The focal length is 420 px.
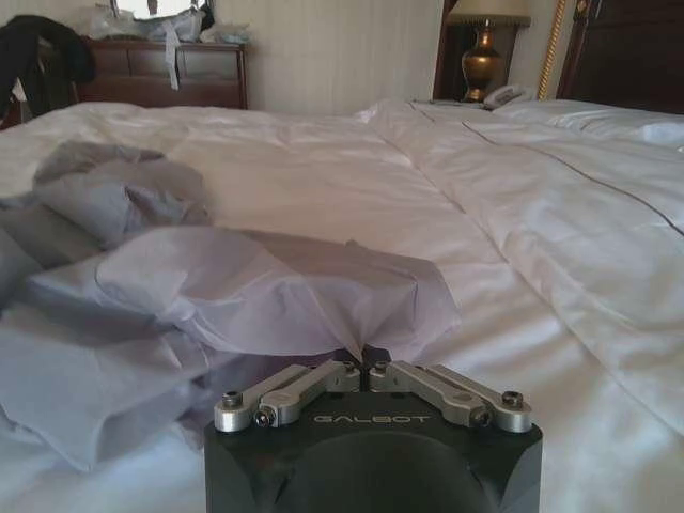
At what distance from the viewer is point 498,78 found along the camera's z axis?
8.158ft

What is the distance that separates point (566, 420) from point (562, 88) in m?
2.11

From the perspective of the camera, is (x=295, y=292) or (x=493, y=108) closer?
(x=295, y=292)

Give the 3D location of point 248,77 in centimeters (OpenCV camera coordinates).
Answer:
(-72.0, -149.3, 339.6)

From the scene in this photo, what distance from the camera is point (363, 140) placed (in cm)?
120.4

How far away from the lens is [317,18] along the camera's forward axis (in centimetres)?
328.6

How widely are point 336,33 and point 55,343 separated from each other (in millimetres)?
3643

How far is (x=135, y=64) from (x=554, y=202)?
3.06 metres

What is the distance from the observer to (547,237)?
480 millimetres

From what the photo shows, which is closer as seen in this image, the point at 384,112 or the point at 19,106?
the point at 384,112

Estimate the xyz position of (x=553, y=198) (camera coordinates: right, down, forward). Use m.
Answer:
(0.289, -0.083, 0.556)

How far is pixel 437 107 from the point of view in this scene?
4.985 ft

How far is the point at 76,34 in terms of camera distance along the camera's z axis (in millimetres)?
2670

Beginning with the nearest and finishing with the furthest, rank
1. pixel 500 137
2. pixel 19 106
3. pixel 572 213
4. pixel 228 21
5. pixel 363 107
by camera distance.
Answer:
pixel 572 213
pixel 500 137
pixel 19 106
pixel 228 21
pixel 363 107

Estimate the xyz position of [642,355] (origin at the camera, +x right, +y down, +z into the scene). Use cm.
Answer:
(22.6, 7.0, 30.6)

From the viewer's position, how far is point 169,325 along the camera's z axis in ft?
0.85

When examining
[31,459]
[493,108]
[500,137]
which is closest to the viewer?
[31,459]

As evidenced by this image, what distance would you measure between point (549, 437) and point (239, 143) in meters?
1.00

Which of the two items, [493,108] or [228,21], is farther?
[228,21]

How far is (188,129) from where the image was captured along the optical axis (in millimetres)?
1222

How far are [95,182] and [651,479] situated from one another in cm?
51.0

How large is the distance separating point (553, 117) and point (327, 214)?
4.102 ft

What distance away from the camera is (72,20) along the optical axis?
2748mm
